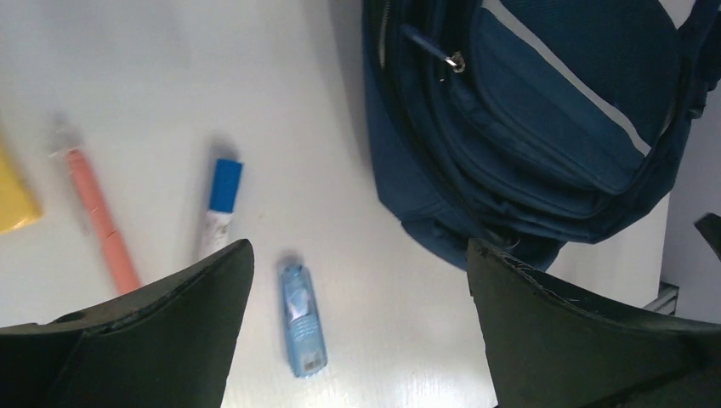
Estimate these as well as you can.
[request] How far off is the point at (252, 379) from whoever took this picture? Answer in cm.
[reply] 25.5 cm.
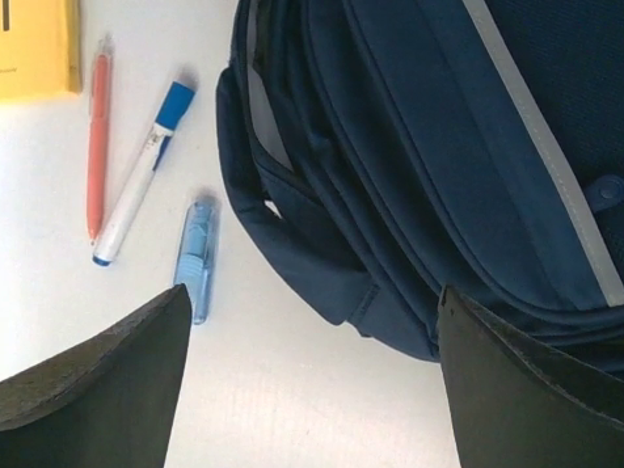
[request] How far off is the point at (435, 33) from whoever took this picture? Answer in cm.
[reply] 26.8 cm.
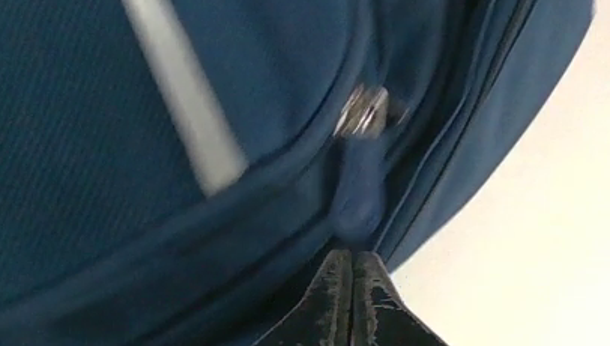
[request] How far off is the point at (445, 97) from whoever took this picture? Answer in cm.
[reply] 18.8 cm.
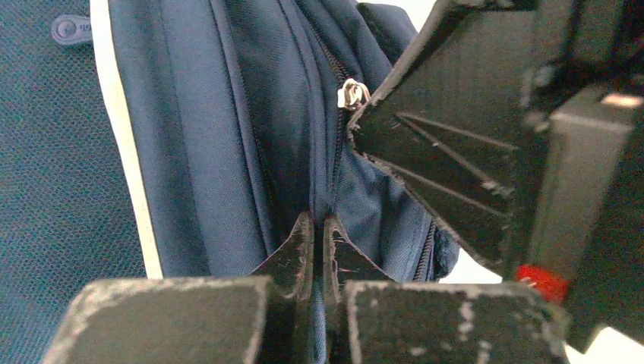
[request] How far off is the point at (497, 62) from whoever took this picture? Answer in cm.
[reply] 6.4 cm.
